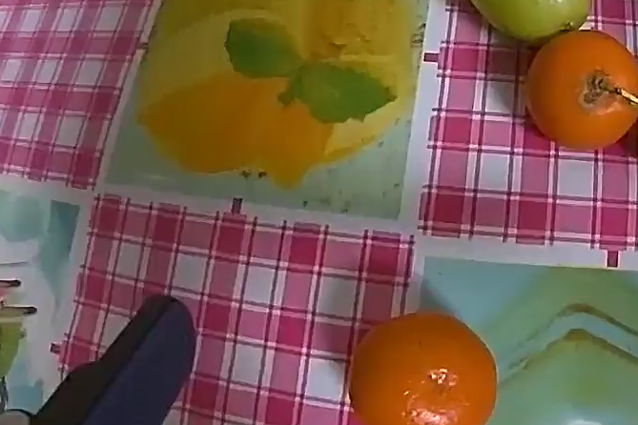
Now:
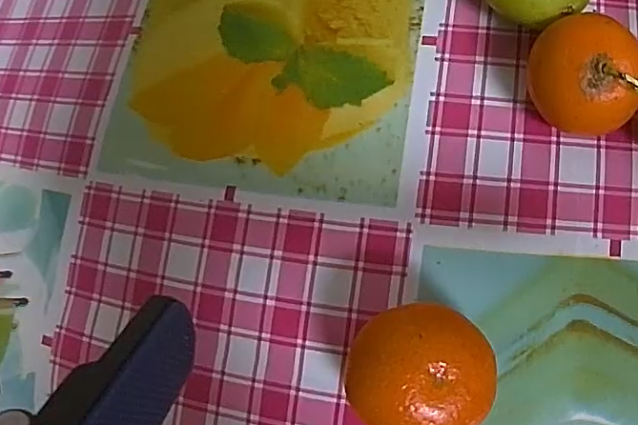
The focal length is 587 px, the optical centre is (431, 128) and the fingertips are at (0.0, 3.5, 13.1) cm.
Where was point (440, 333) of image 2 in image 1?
[441, 341]
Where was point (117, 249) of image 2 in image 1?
[125, 259]
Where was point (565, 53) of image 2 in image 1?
[562, 69]
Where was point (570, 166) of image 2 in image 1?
[568, 179]
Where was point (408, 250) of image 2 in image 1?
[410, 261]
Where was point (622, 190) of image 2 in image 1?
[619, 202]
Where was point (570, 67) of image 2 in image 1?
[568, 83]
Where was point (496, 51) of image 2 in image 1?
[496, 68]
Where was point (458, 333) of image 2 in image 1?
[458, 341]
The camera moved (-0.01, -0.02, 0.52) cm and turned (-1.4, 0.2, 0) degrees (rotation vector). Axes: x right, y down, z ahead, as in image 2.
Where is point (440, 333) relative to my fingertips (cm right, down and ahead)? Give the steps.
Match in image 1: (441, 341)
Lens distortion: small
With the camera's turn undone = (441, 341) rotated by (1.4, -0.2, 0) degrees = (439, 325)
Disparity in y = 325 − 333 = -8 px, too small to triangulate
Depth ≈ 13.7 cm
Right of the camera ≈ 0.2 cm
Down from the camera ≈ 5.0 cm
Offset = (right, down, depth) − fingertips = (0.2, 5.0, 13.7) − (0.0, 3.5, 13.1) = (0.2, 1.5, 0.6) cm
Is that point where the fingertips would close? maybe
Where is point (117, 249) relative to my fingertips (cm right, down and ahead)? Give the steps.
Match in image 1: (125, 259)
Lens distortion: too large to triangulate
Depth ≈ 18.0 cm
Right of the camera ≈ -10.9 cm
Down from the camera ≈ 4.2 cm
Offset = (right, down, depth) − fingertips = (-10.9, 4.2, 18.0) − (0.0, 3.5, 13.1) = (-10.9, 0.7, 4.9) cm
Is that point where the fingertips would close? no
